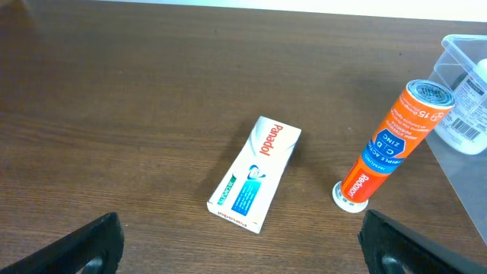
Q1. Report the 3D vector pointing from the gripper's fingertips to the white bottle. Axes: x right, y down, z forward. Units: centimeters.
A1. (22.9, -4.3, 16.2)

